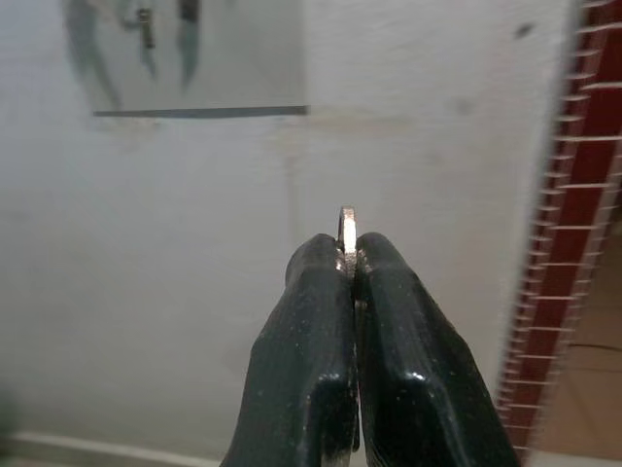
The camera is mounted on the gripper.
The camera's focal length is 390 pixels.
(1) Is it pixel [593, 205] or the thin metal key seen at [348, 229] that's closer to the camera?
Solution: thin metal key seen at [348, 229]
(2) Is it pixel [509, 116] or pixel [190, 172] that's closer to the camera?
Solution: pixel [509, 116]
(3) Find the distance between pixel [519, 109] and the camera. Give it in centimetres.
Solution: 41.4
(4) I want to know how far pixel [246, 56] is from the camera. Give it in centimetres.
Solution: 44.2
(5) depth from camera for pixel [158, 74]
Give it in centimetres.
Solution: 47.0
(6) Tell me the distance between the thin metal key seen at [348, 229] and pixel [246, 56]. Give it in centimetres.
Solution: 40.6
